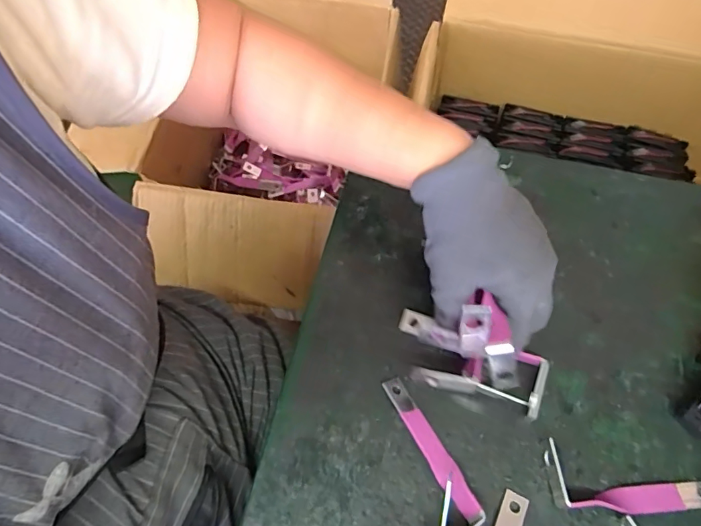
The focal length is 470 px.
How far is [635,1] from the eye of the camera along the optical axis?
69.9 centimetres

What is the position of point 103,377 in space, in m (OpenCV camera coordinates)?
(-0.125, 0.059, 0.245)

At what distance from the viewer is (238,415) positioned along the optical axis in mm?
416

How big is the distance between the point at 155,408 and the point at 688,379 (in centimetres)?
37.8

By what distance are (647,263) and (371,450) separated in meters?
0.258

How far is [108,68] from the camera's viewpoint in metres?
0.241

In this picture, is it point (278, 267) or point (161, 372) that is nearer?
point (161, 372)

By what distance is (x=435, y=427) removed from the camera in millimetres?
309

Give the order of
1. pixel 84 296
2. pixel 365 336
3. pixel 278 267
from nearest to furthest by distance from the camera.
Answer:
pixel 84 296
pixel 365 336
pixel 278 267

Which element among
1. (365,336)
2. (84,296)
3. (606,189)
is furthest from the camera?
(606,189)

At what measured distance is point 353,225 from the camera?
381 mm

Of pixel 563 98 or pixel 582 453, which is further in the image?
pixel 563 98

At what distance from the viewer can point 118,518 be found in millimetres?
298

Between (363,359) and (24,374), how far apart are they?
0.194m

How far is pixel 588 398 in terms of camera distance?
31.2 cm

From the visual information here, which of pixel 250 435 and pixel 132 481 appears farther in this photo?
pixel 250 435

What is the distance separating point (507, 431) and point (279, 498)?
0.154m

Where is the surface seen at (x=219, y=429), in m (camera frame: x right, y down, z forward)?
(-0.105, 0.135, 0.381)

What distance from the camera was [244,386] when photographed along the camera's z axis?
0.433 meters

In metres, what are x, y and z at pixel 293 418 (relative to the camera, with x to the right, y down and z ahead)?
(-0.038, 0.105, 0.315)

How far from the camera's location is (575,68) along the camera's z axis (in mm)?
668

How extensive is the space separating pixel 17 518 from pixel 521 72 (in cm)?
74.7

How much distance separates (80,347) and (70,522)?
0.136 m
